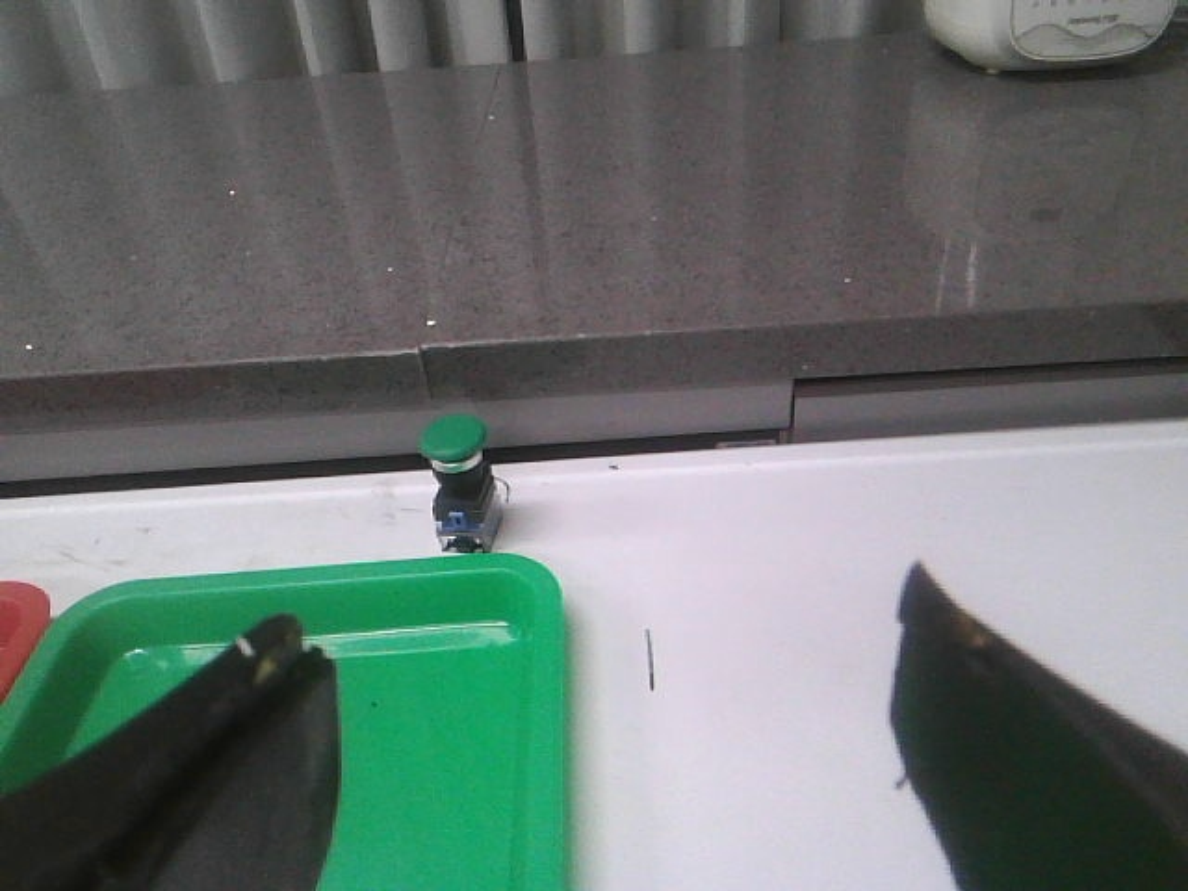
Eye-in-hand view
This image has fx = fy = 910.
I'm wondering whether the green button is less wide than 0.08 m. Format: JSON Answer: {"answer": true}
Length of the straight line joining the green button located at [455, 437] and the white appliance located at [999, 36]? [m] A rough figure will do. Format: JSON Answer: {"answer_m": 0.66}
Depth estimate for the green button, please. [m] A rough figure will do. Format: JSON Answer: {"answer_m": 0.50}
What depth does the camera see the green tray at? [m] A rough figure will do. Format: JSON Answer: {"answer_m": 0.47}
